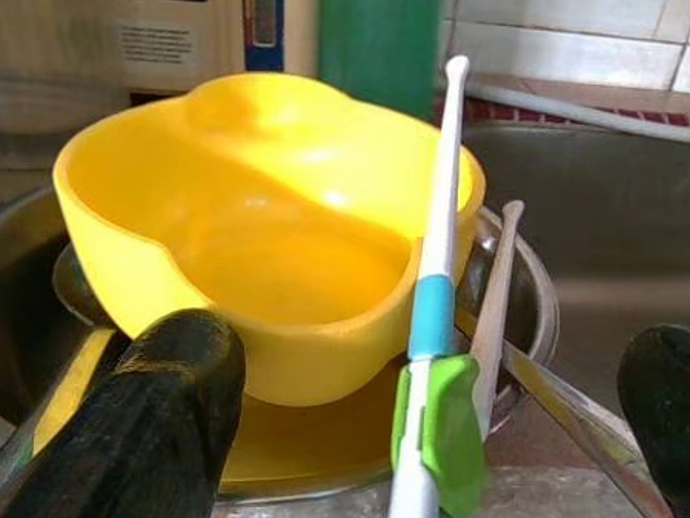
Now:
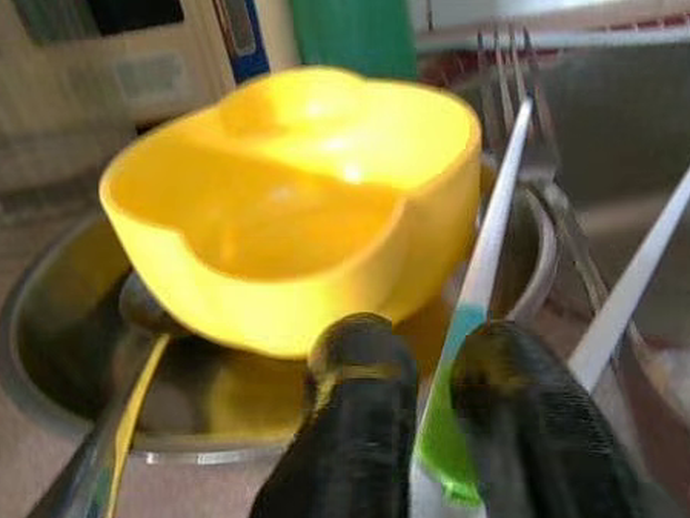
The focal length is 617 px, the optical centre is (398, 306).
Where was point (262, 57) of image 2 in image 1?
[279, 55]
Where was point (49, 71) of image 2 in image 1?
[50, 15]
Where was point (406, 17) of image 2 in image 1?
[432, 53]
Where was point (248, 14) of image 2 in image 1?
[274, 10]
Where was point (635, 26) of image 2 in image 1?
[641, 116]
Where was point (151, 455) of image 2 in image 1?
hidden
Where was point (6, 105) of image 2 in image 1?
out of view
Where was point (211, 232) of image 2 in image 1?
[189, 229]
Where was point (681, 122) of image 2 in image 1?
[665, 216]
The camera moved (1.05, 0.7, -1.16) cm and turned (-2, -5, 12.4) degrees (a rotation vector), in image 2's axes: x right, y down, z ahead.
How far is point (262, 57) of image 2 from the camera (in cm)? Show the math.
Same point in image 1: (279, 55)
Lens distortion: small
Without the rotation = (279, 55) rotated by (2, 5, -12.4) degrees = (279, 60)
Shift in x = 279 - 262 = 17 px
Pixels from centre = 279 - 398 = -119 px
Depth = (focal length * move right - pixels from centre * move ahead) / shift = (617 * 1.05 - (-119) * (-1.16)) / 17 = (647.85 - 138.04) / 17 = 509.81 / 17 = 30.0 cm
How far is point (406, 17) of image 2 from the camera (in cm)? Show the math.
Same point in image 1: (432, 53)
Lens distortion: small
Without the rotation = (432, 53) rotated by (2, 5, -12.4) degrees = (428, 19)
Shift in x = 428 - 406 = 22 px
Pixels from centre = 428 - 398 = 30 px
Depth = (focal length * move right - pixels from centre * move ahead) / shift = (617 * 1.05 - 30 * (-1.16)) / 22 = (647.85 - (-34.8)) / 22 = 682.65 / 22 = 31.0 cm
